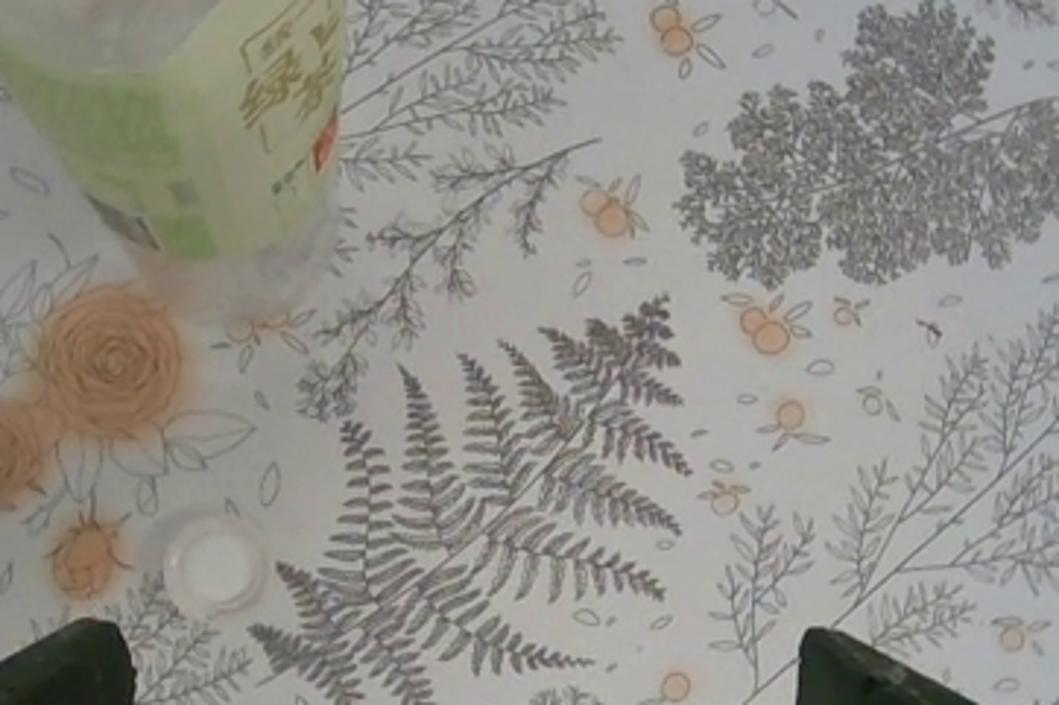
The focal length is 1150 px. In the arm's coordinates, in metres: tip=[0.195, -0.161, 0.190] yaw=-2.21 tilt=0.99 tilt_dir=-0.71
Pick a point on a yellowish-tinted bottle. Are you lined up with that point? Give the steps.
Yellowish-tinted bottle: at (168, 33)
Going straight down, the gripper lands at: (392, 643)
Gap right in the image ≈ -0.041 m
Gap up in the image ≈ 0.087 m
Image right, in the arm's axes = (cos(yaw), sin(yaw)) = (cos(-2.21), sin(-2.21)) = (-0.597, -0.803)
Image up, in the arm's axes = (-sin(yaw), cos(yaw)) = (0.803, -0.597)
Move = gap right × image right + gap up × image up = -0.041 × (-0.597, -0.803) + 0.087 × (0.803, -0.597) = (0.094, -0.019) m
Goal = tip + move = (0.195, -0.161) + (0.094, -0.019) = (0.289, -0.180) m
Distance to move = √(0.094² + (-0.019)²) = 0.096 m
Lined up (within 0.02 m)? 0.096 ≥ 0.02, so no
